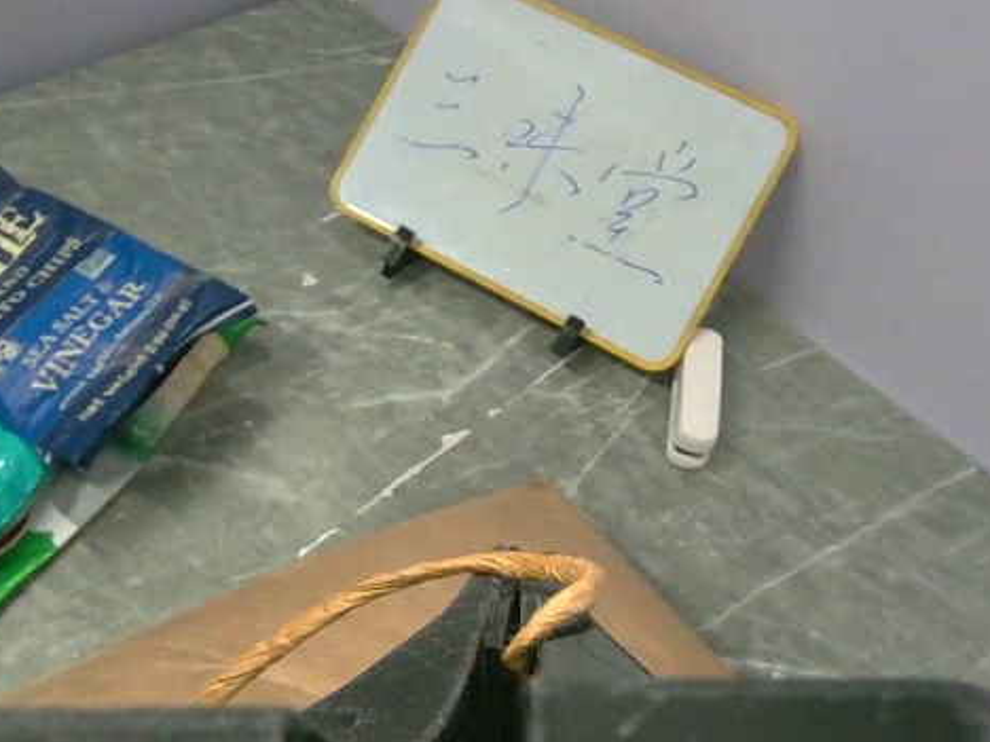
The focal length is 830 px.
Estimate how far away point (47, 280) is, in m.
0.521
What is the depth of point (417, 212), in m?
0.626
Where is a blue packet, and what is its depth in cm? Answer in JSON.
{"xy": [47, 313], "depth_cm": 50.6}
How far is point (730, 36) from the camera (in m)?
0.589
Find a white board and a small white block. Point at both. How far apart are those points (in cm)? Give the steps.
White board: at (565, 165), depth ≈ 61.5 cm
Small white block: at (699, 400), depth ≈ 57.2 cm
Offset across the image ≈ 19.9 cm
Depth offset = 61.5 - 57.2 = 4.3 cm
Straight-line distance = √(offset across the image² + depth offset²) = √(19.9² + 4.3²) = 20.4 cm
